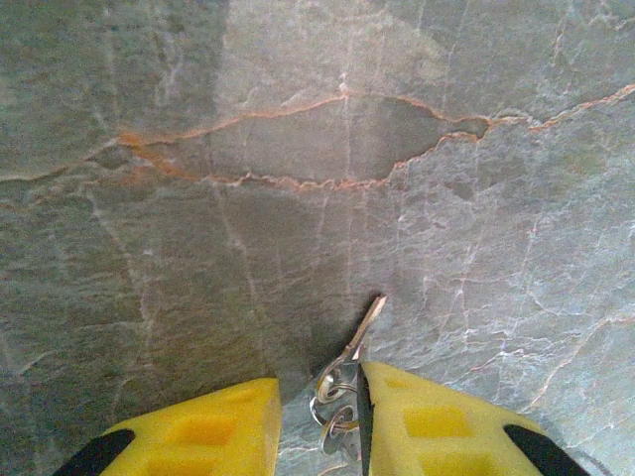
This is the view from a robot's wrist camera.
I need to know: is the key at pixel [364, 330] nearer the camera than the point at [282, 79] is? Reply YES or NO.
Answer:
NO
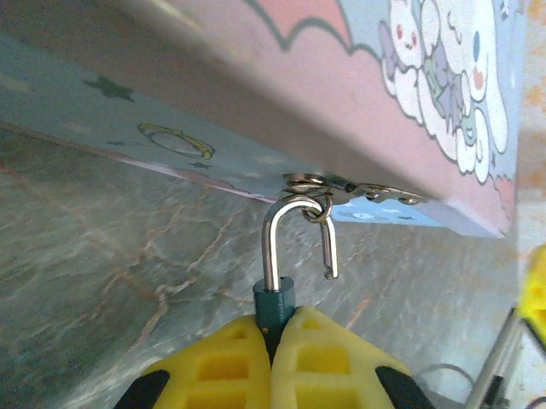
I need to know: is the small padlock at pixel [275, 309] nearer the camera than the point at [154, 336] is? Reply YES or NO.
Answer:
YES
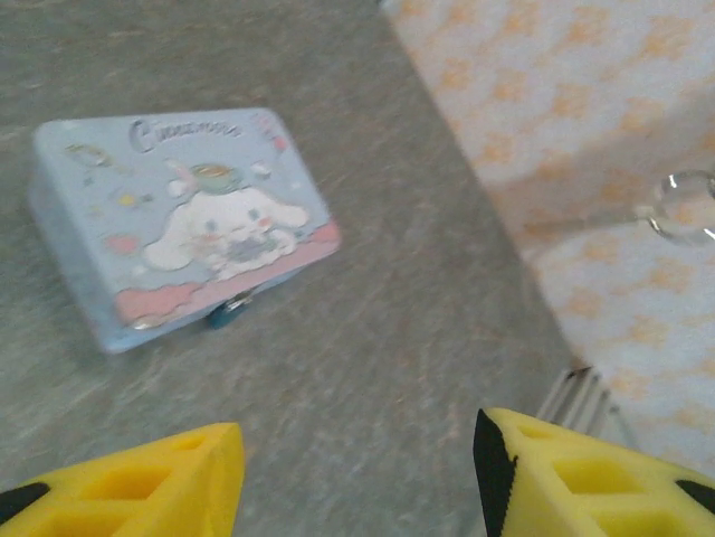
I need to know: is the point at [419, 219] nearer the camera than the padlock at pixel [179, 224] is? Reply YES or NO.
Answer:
NO
